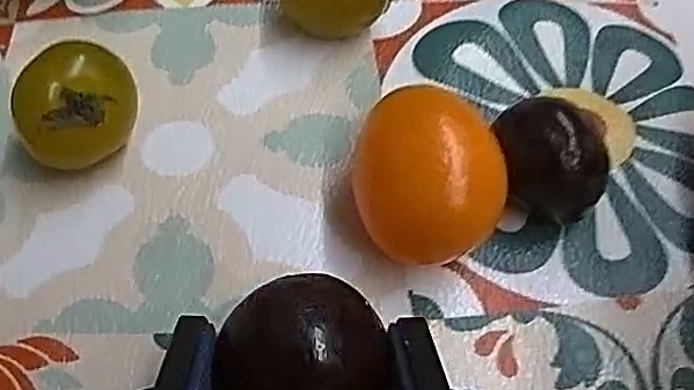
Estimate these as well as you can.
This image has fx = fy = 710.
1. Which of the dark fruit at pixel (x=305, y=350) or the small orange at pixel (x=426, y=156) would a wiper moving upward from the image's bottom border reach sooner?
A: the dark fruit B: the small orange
A
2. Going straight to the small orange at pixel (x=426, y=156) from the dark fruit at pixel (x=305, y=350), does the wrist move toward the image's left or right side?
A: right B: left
A
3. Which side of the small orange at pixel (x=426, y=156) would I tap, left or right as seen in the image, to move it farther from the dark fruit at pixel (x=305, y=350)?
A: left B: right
A
